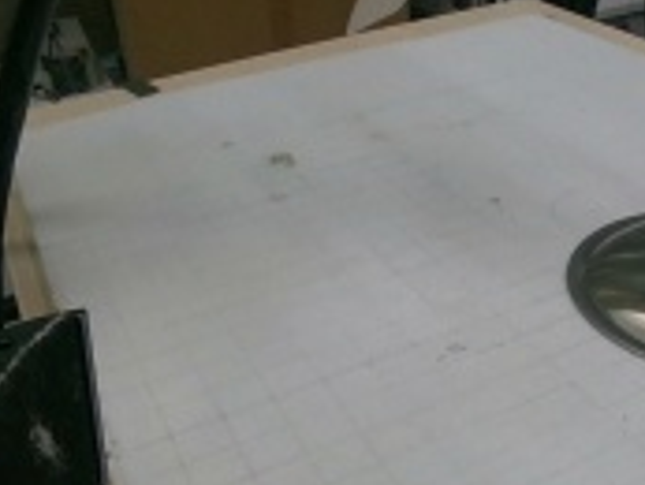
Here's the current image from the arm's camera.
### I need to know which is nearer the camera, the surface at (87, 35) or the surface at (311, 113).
The surface at (311, 113)

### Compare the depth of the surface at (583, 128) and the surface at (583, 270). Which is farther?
The surface at (583, 128)

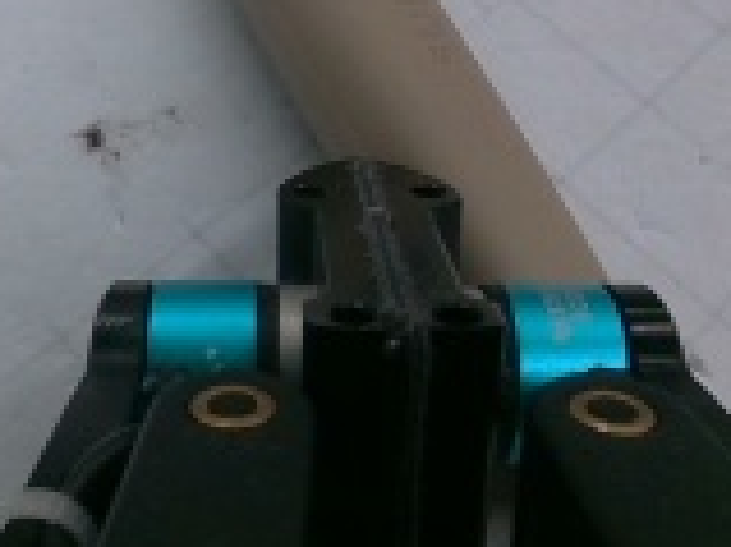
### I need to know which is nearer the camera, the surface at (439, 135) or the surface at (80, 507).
The surface at (80, 507)

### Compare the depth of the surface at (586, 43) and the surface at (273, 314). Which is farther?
The surface at (586, 43)

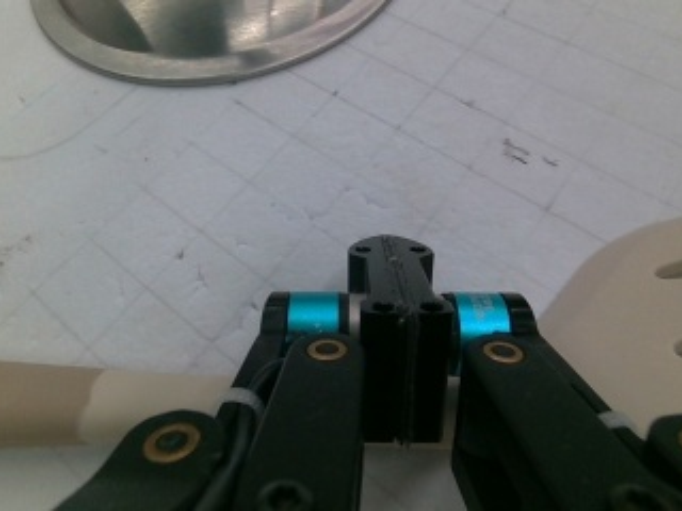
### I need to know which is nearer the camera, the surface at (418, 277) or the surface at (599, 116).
The surface at (418, 277)

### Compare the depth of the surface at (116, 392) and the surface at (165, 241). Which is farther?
The surface at (165, 241)

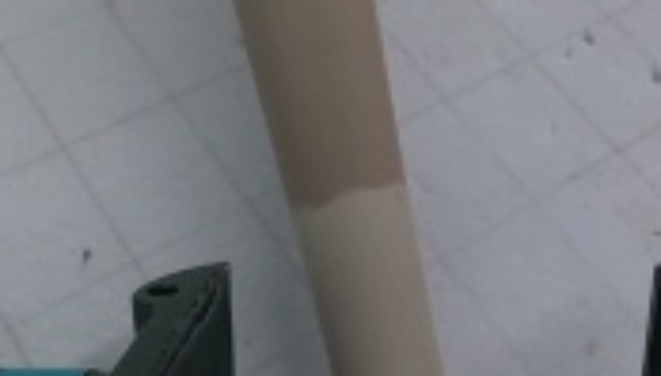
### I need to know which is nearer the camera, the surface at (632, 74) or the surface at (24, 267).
The surface at (24, 267)

